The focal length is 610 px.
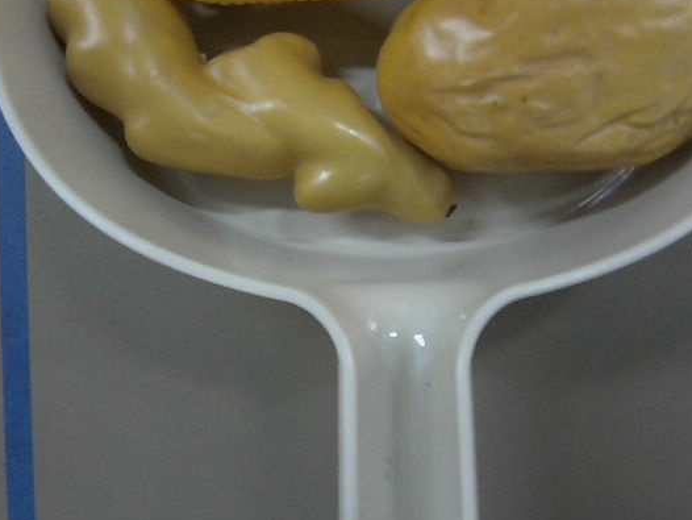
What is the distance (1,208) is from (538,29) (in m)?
0.184

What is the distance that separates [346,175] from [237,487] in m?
0.116

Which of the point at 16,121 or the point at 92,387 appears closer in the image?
the point at 16,121

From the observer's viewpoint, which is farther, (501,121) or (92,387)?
(92,387)

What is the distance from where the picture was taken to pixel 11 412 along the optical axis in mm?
217

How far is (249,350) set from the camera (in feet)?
0.690

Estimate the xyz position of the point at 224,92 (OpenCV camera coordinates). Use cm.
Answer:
(-3.4, -4.6, 17.1)

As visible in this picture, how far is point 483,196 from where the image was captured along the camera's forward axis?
7.64 inches

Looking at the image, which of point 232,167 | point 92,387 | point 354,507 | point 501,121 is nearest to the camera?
point 354,507

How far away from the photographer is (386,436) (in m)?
0.142

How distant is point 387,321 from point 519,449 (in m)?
0.086

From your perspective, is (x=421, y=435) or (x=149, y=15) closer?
(x=421, y=435)

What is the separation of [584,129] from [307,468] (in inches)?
5.48

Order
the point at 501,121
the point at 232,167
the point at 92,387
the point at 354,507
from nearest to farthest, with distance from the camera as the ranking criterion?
the point at 354,507, the point at 501,121, the point at 232,167, the point at 92,387

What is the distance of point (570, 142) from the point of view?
0.153 m

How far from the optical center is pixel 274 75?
0.169 meters

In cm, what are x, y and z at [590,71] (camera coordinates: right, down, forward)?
(5.9, -4.6, 14.8)

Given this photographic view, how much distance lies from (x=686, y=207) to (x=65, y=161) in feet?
0.503

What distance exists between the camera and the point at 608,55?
14.7 cm

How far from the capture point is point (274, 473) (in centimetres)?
21.0

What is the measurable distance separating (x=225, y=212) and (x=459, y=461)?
105 mm

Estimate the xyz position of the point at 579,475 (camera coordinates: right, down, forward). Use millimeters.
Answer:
(78, 72, 203)

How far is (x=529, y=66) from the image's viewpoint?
15.1 cm
